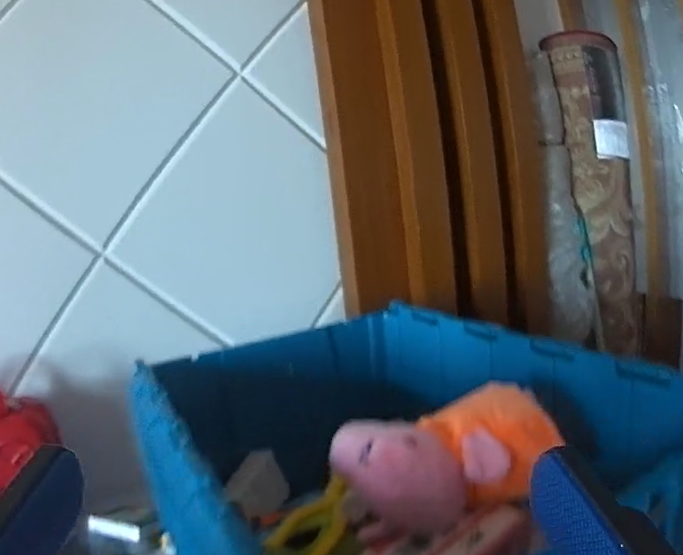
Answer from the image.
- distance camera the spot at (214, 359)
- Approximately 72.7 cm.
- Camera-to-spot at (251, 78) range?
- The spot at (251, 78) sits about 99.1 cm away.
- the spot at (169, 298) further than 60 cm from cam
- yep
